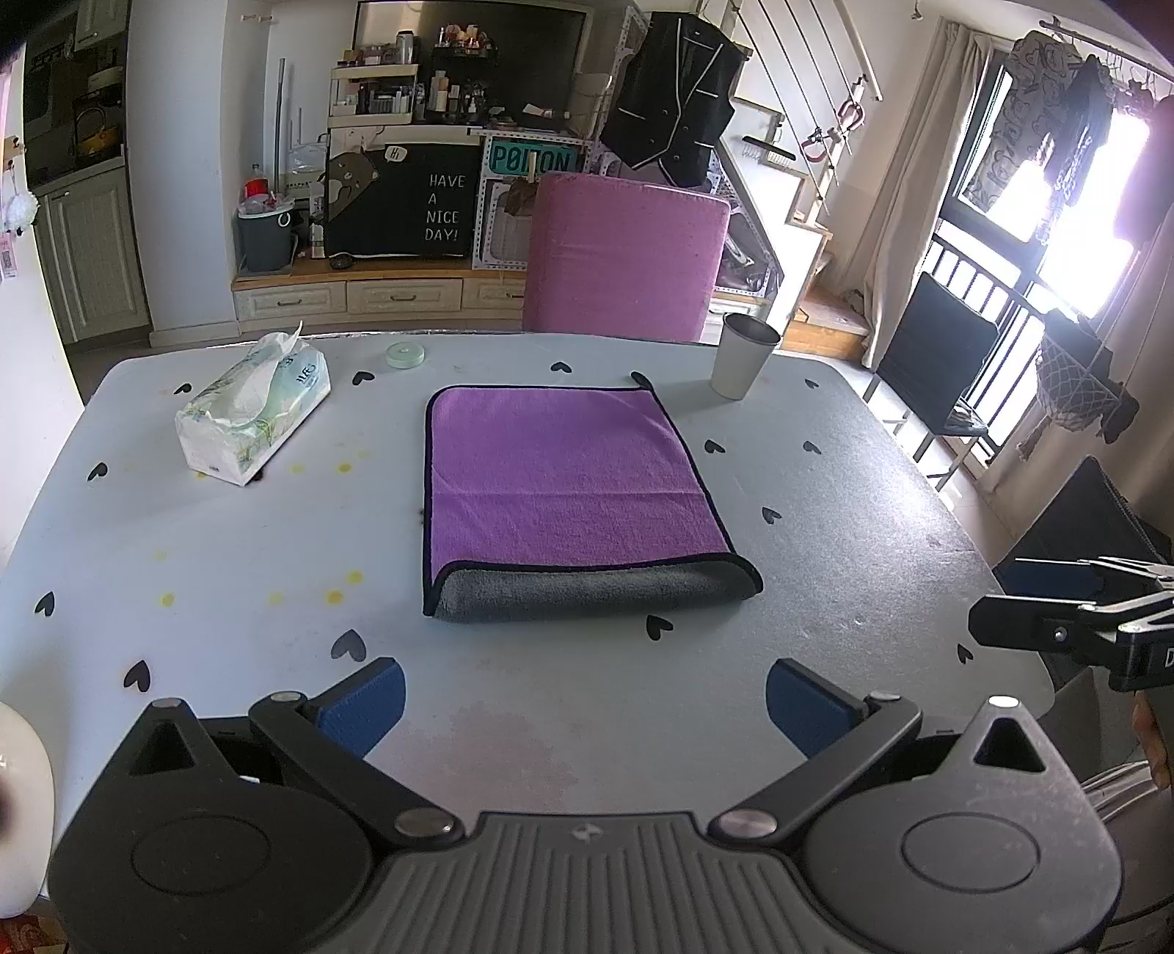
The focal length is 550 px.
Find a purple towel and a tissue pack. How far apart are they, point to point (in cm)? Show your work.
Purple towel: pixel (552, 492), depth: about 54.5 cm
Tissue pack: pixel (230, 428), depth: about 43.4 cm
Gap across the image: about 30.9 cm
Depth gap = 54.5 - 43.4 = 11.1 cm
Total distance = sqrt(gap across the image^2 + depth gap^2) = sqrt(30.9^2 + 11.1^2) = 32.8 cm
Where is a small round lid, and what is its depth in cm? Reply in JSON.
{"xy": [405, 356], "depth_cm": 64.5}
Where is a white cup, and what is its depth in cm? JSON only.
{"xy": [748, 343], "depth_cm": 66.3}
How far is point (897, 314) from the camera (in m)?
2.547
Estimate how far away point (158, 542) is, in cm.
40.9
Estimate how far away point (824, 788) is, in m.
0.067
